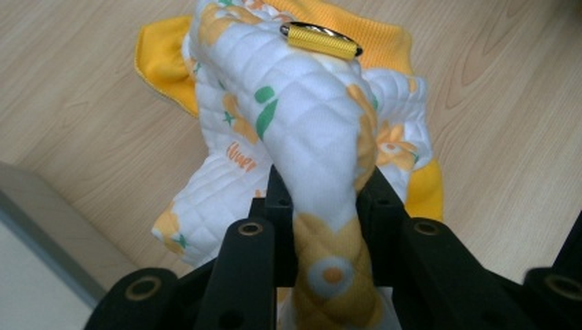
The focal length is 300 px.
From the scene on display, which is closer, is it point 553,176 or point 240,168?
point 240,168

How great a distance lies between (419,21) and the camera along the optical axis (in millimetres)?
285

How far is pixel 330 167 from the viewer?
7.7 centimetres

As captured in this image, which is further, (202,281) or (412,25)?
(412,25)

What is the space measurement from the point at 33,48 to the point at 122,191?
7.02 inches

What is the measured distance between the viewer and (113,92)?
28.0 centimetres

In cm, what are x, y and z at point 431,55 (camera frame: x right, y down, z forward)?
(13.1, -10.2, 27.7)

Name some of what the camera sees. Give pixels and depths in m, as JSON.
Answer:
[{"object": "cloth", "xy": [309, 129], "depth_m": 0.080}]

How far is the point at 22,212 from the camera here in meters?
0.179

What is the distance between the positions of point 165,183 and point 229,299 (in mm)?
231

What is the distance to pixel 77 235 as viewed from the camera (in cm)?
20.8

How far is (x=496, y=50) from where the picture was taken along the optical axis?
0.275 metres

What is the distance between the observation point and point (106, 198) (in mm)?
259

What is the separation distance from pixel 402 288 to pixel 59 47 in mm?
368

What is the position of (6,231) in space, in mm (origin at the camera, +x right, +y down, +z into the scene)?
(-161, 37, 167)

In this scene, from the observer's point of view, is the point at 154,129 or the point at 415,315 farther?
the point at 154,129

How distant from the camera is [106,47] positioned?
291 mm

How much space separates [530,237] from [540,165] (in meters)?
0.062
